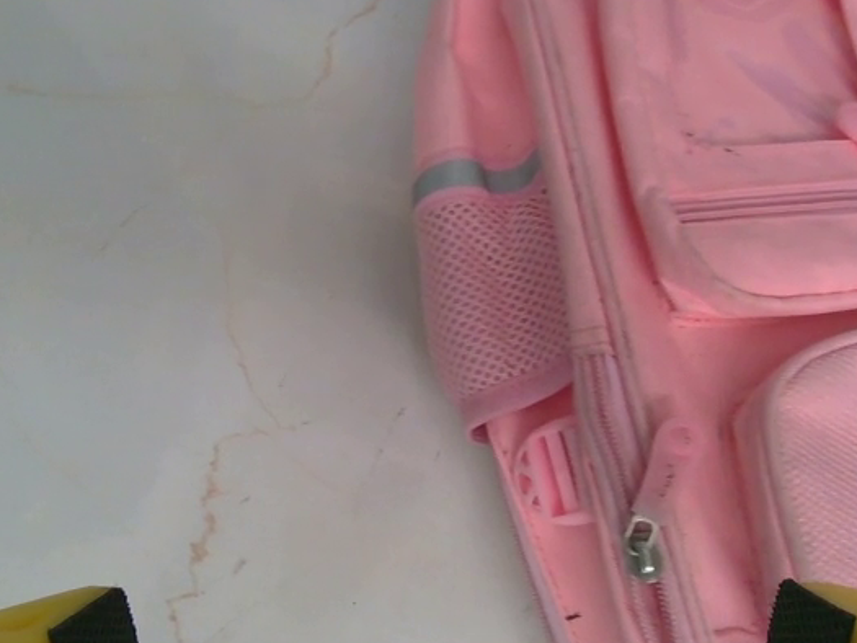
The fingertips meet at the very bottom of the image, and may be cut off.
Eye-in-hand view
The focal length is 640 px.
In gripper coordinates, the offset from the fingertips to the pink bag at (689, 216) is 7.0 centimetres right, 3.4 centimetres up and 12.1 centimetres forward.
